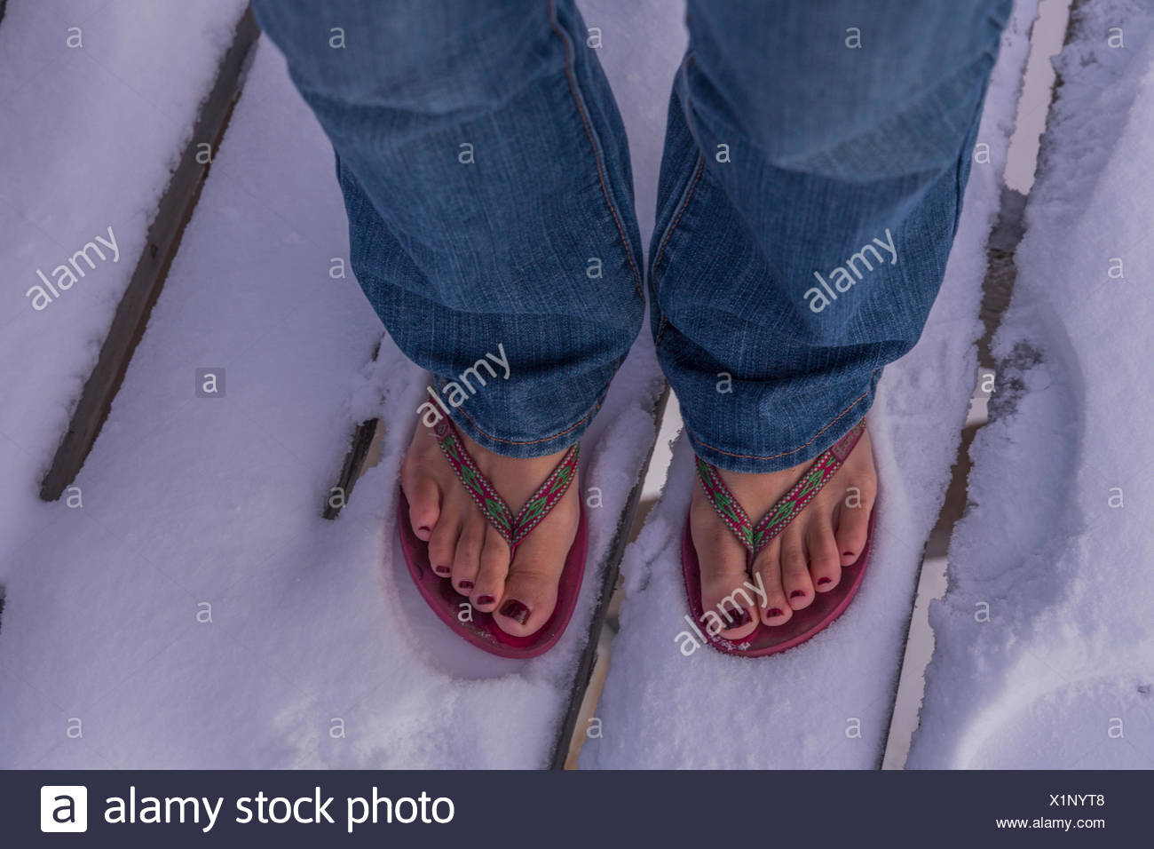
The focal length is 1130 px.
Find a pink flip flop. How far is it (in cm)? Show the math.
Pixel: (512, 535)
Edges: (446, 419), (510, 655)
Size in the image = sqrt((510 - 446)**2 + (655 - 419)**2) = 245 px
True size ~ 12.3 cm
Depth = focal length * true size / size in the image = 1130 * 12.3 / 245 = 56.7 cm
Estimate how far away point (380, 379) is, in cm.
61.3
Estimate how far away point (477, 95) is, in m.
0.36
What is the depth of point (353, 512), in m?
0.60
